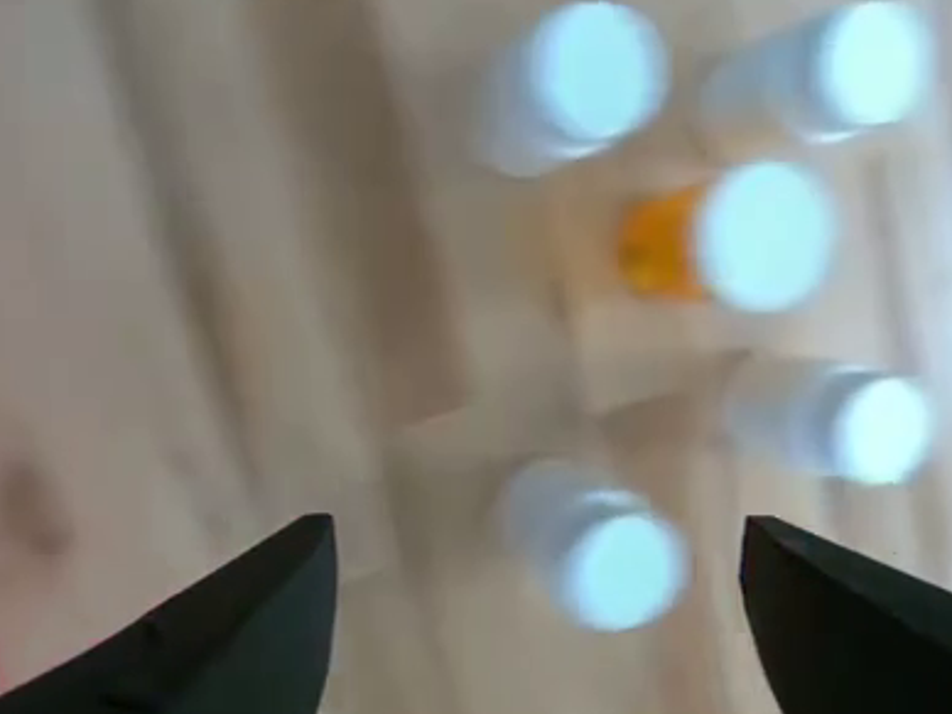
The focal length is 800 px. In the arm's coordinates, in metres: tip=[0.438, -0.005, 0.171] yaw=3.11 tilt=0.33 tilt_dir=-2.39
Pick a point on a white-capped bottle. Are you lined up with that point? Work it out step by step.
White-capped bottle: at (577, 79)
Spot straight below the gripper: (381, 401)
Gap right in the image ≈ 0.043 m
Gap up in the image ≈ 0.092 m
Image right, in the arm's axes = (cos(yaw), sin(yaw)) = (cos(3.11), sin(3.11)) = (-1.000, 0.032)
Image up, in the arm's axes = (-sin(yaw), cos(yaw)) = (-0.032, -1.000)
Move = gap right × image right + gap up × image up = 0.043 × (-1.000, 0.032) + 0.092 × (-0.032, -1.000) = (-0.046, -0.091) m
Target = tip + move = (0.438, -0.005) + (-0.046, -0.091) = (0.392, -0.096) m
Distance to move = √((-0.046)² + (-0.091)²) = 0.102 m
Lined up (within 0.02 m)? 0.102 ≥ 0.02, so no
